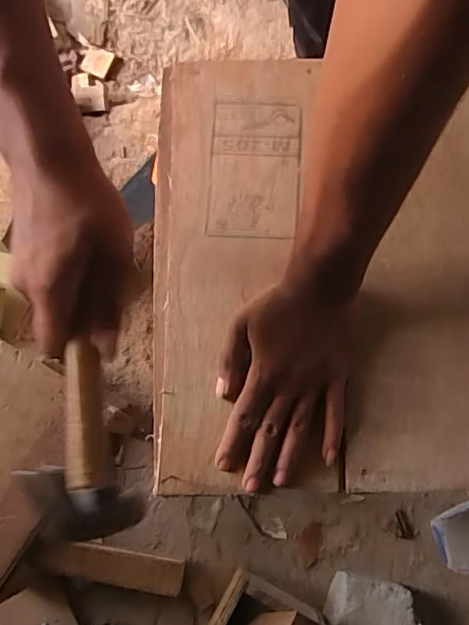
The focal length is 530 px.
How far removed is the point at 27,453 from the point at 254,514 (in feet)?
1.30

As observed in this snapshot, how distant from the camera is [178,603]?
88.7cm

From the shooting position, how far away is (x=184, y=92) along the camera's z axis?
1.672ft

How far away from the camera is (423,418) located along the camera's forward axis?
0.42 metres

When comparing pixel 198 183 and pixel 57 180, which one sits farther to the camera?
pixel 198 183

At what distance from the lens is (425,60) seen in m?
0.22

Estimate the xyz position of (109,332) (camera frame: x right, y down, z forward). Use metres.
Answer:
(-0.078, 0.014, 0.339)

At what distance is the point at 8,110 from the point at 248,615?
2.420 feet

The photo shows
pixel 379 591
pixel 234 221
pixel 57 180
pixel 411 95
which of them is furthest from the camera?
pixel 379 591

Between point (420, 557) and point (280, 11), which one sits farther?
point (280, 11)

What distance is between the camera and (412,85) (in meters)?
0.23

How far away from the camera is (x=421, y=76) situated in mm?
222

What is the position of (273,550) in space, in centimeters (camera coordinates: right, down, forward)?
(6.7, 41.3, 87.8)

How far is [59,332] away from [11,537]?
49.5 centimetres

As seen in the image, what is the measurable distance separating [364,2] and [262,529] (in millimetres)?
832

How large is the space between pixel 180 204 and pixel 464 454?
1.044ft

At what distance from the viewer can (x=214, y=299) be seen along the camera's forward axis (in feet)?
1.50

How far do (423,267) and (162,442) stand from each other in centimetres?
26.3

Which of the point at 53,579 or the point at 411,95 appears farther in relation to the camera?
the point at 53,579

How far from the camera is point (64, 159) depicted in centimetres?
33.0

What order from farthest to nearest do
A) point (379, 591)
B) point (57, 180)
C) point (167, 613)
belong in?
point (167, 613), point (379, 591), point (57, 180)

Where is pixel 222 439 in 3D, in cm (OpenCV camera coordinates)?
(-0.9, 10.4, 42.5)

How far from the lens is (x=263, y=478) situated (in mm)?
412
